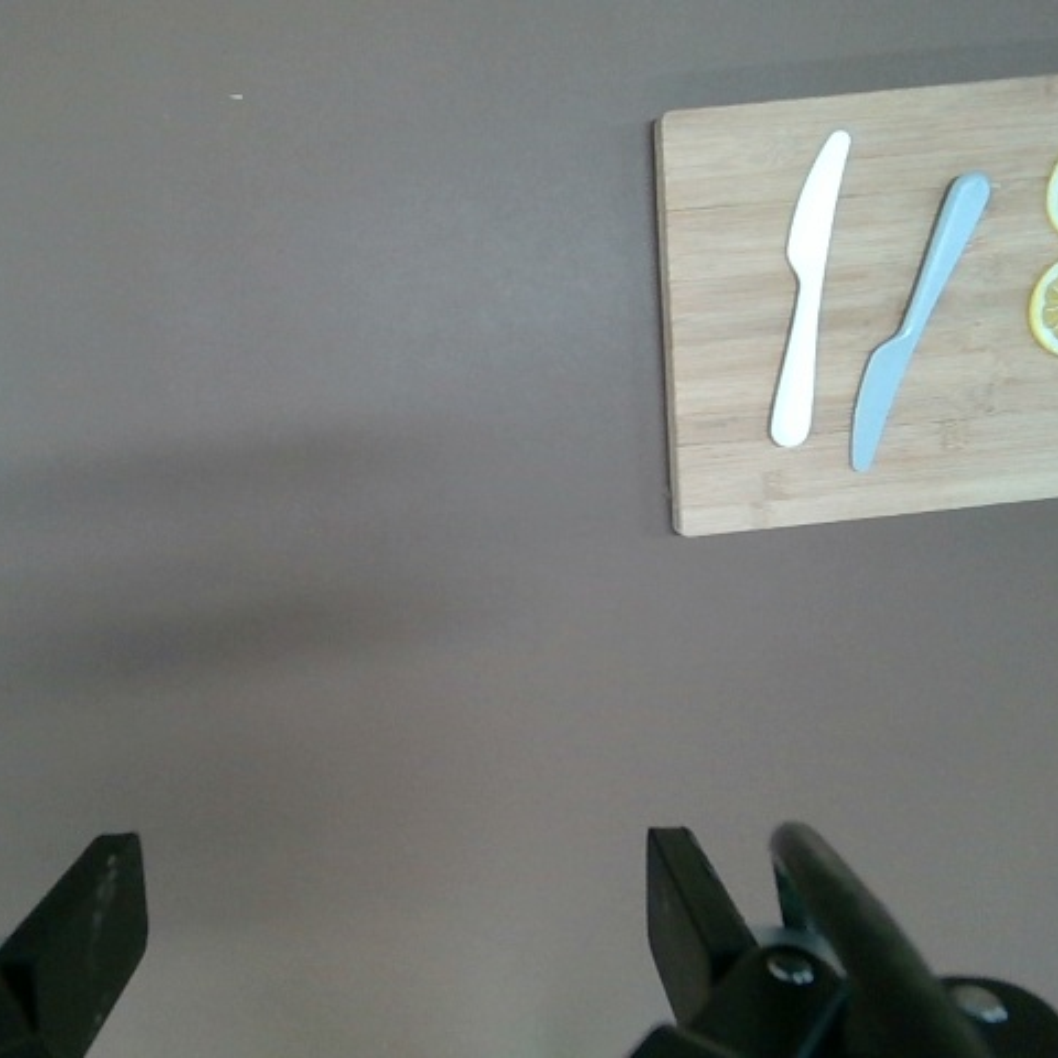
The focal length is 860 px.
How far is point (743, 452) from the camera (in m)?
0.498
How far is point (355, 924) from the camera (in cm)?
56.1
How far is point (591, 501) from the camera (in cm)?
51.2
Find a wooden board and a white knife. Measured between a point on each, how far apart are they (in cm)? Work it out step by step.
Wooden board: at (997, 419), depth: about 50.1 cm
White knife: at (810, 236), depth: about 47.3 cm
Offset in the image plane: about 15.8 cm
Depth offset = 50.1 - 47.3 = 2.8 cm
Straight-line distance = sqrt(offset in the image plane^2 + depth offset^2) = sqrt(15.8^2 + 2.8^2) = 16.0 cm
